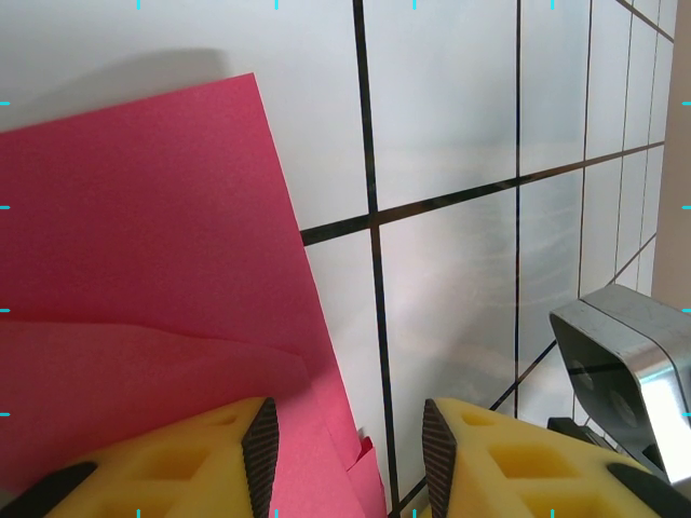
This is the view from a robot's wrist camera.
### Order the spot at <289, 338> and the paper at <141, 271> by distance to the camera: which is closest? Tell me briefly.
Pretty sure it's the paper at <141, 271>.

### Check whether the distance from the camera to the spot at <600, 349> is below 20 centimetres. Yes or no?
yes

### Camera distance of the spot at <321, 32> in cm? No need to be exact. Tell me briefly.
Maybe 10 centimetres.

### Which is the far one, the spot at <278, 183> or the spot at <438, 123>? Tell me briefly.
It's the spot at <438, 123>.

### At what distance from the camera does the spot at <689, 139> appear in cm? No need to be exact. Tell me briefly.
The camera is 48 centimetres from the spot at <689, 139>.

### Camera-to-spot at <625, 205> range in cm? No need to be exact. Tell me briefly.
Around 35 centimetres.

